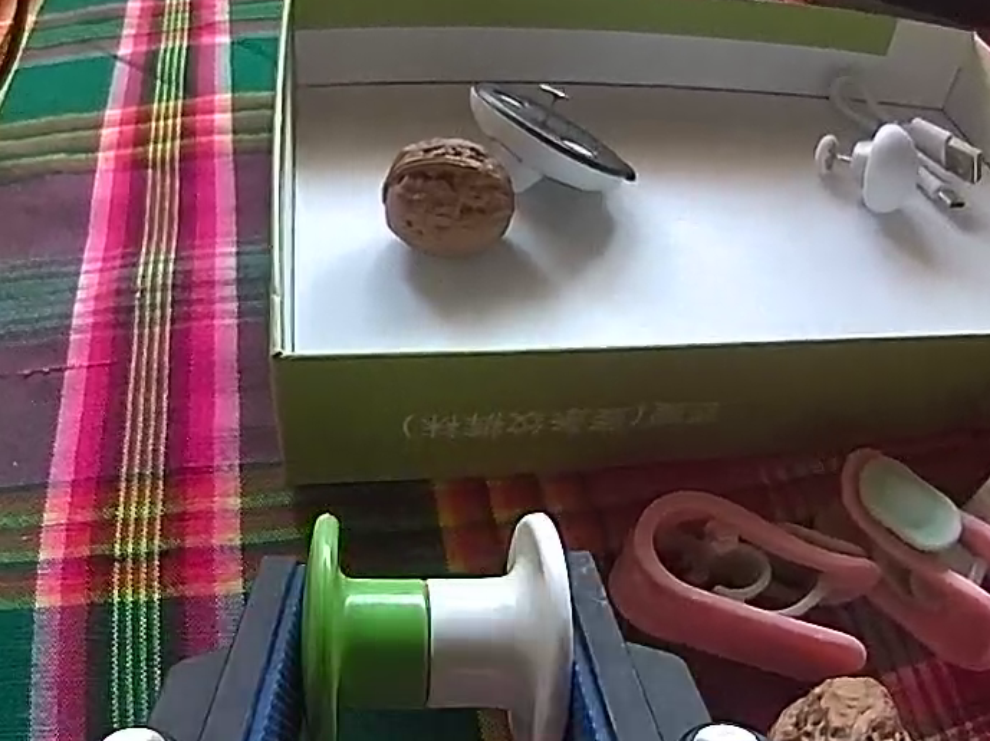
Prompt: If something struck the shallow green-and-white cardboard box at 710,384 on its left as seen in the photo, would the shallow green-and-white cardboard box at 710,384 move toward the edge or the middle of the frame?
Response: the edge

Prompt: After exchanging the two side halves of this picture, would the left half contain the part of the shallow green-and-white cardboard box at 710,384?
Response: yes

